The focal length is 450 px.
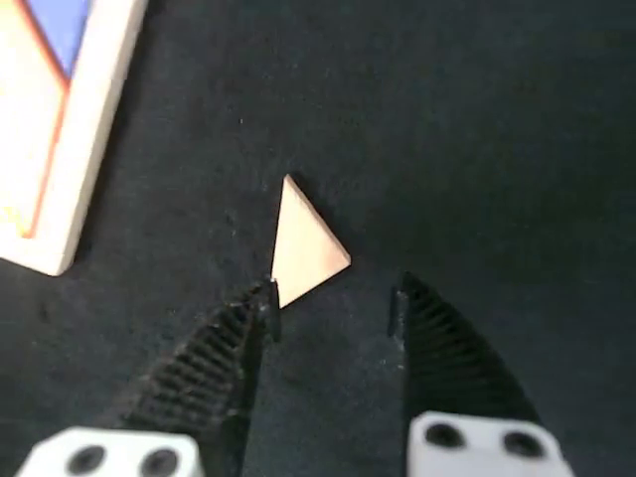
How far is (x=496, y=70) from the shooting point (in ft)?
0.460

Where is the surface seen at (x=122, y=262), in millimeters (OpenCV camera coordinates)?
(-66, 11, 157)

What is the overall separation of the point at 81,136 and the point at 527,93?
14.0 centimetres

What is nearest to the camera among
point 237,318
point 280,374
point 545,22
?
point 237,318

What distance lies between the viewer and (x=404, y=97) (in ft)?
0.467

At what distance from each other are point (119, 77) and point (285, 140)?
0.053 metres

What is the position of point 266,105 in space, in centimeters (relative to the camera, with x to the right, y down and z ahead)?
(-1.4, -4.0, 14.2)

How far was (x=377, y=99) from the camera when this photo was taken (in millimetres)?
142

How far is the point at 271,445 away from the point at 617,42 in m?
0.187

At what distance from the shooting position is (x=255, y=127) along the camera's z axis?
0.473ft

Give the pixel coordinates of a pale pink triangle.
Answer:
[303,243]

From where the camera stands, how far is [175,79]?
0.140 metres

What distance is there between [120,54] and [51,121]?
3.1 cm

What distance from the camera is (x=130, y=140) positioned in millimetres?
145

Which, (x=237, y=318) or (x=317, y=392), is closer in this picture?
(x=237, y=318)

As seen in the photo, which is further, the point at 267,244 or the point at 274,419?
the point at 274,419

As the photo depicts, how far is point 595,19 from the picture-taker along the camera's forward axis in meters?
0.136

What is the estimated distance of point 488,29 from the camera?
13.7 cm
